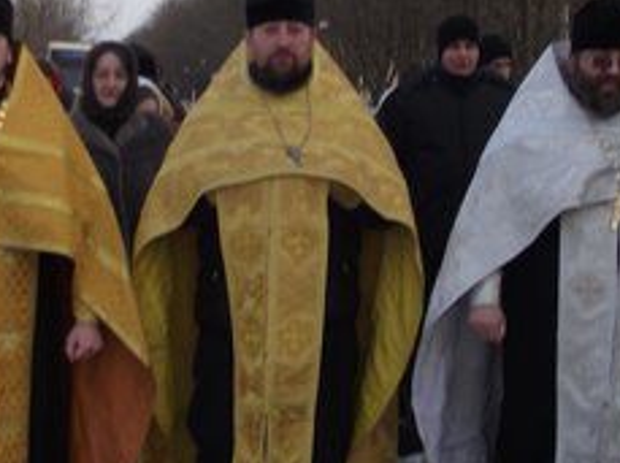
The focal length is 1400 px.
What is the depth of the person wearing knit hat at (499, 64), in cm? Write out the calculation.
Edges: (500, 33), (496, 85)
Actual span ≈ 29.4 cm
Apparent span = √((500 − 496)² + (85 − 33)²) = 52 px
Distance from the camera = focal length × actual span / apparent span = 1400 × 29.4 / 52 = 791.5 cm
